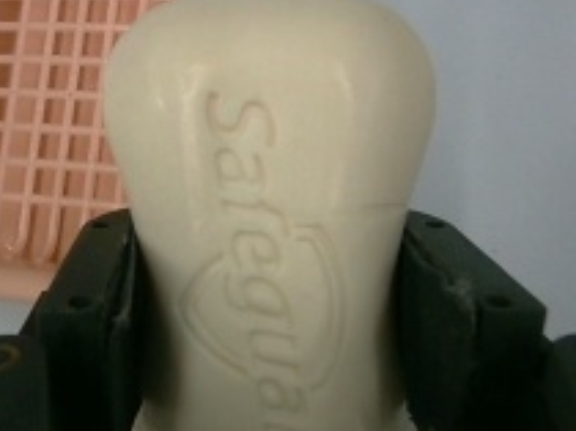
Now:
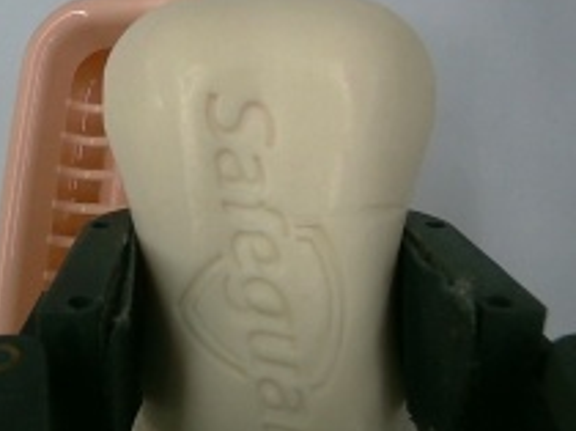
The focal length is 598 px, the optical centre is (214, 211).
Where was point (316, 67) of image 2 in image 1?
moved
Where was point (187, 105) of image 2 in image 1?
moved
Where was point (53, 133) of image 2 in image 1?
out of view
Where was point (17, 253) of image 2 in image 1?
out of view
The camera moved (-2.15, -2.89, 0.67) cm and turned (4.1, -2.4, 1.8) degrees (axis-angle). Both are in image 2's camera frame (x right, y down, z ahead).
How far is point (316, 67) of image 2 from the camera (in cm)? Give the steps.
Match in image 1: it moved, so can't triangulate
Depth by eye: about 7.7 cm
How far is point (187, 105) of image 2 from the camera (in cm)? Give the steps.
Match in image 1: it moved, so can't triangulate
Depth by eye: about 7.8 cm
